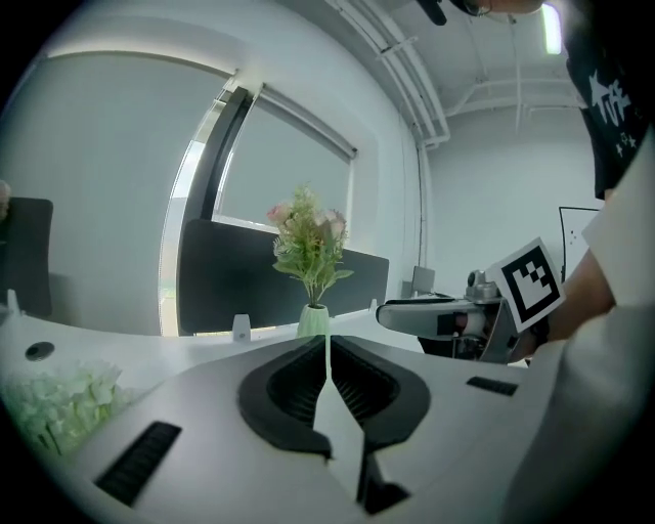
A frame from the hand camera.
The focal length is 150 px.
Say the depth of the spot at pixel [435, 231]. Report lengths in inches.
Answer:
64.5 inches
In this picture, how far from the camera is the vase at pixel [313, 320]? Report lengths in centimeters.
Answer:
22.1 centimeters
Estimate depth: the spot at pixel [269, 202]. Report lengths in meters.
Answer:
0.589 meters
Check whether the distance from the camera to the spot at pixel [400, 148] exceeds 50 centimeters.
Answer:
Yes
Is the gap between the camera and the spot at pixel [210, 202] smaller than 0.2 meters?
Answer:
No
